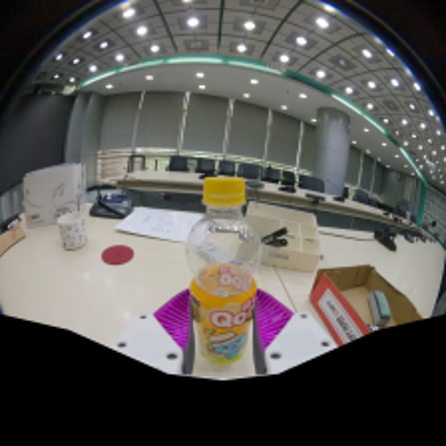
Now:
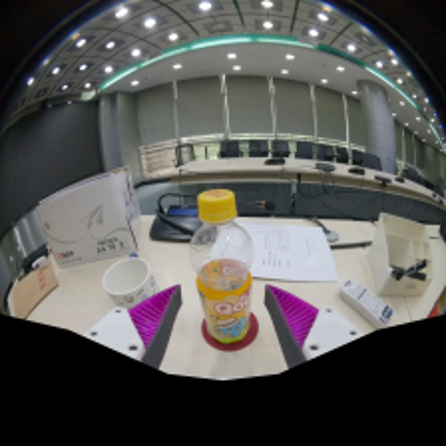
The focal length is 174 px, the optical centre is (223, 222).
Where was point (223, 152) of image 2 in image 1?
[171, 166]
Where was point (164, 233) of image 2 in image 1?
[98, 211]
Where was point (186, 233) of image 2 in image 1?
[111, 212]
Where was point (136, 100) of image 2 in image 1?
[105, 104]
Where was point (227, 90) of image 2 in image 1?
[188, 107]
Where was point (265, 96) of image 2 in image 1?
[223, 117]
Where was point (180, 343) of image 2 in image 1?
[88, 259]
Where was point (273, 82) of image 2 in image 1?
[234, 105]
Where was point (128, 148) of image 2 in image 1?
[88, 150]
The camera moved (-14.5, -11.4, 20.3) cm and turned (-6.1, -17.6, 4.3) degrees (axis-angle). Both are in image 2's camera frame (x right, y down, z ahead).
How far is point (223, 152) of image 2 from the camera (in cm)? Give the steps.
Same point in image 1: (171, 166)
Lens distortion: small
Corrected for the turn = (171, 166) rotated by (6.1, 17.6, -4.3) degrees = (220, 150)
Disparity in x = 220 − 223 = -3 px, too small to triangulate
Depth by eye ≈ 423.4 cm
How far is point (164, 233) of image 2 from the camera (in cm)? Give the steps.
Same point in image 1: (98, 211)
Lens distortion: too large to triangulate
Depth by eye ≈ 48.4 cm
